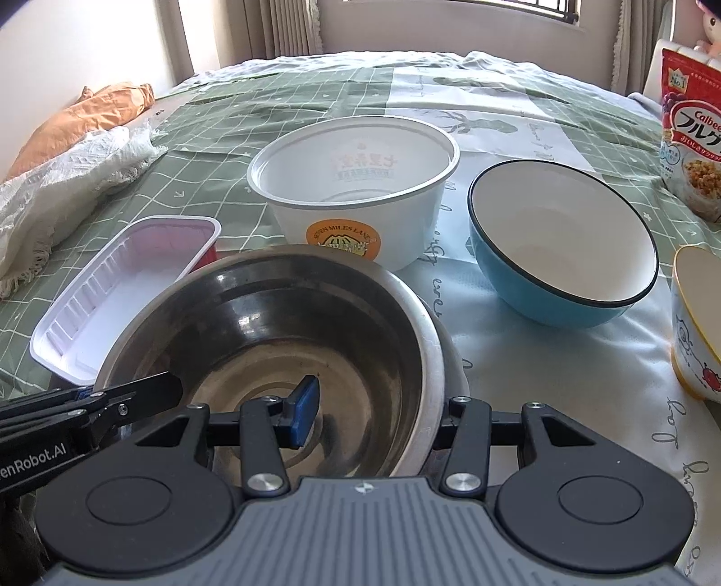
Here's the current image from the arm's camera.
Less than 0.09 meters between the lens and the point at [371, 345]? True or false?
False.
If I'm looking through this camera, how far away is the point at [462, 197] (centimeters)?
Maybe 30.1 centimeters.
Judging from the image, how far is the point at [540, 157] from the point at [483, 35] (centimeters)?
About 177.8 centimeters.
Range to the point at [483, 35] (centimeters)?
140.3 centimeters or so.
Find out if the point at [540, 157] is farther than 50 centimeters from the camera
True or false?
False.
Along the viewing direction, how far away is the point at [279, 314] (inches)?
Approximately 6.6 inches.
